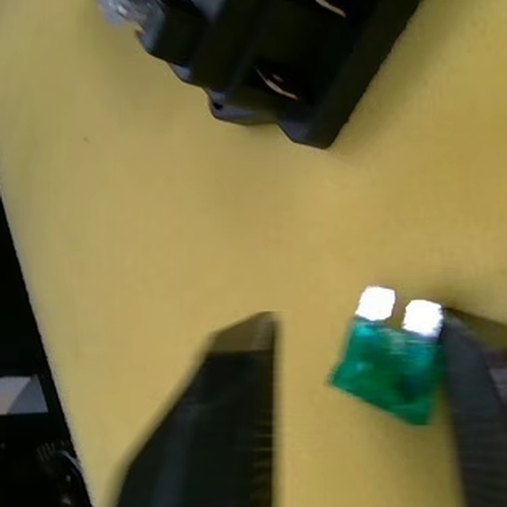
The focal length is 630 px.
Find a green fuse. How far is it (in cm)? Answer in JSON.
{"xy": [387, 368], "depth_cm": 9.8}
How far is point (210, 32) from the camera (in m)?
0.101
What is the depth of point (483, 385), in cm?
7.9
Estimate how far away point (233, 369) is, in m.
0.082
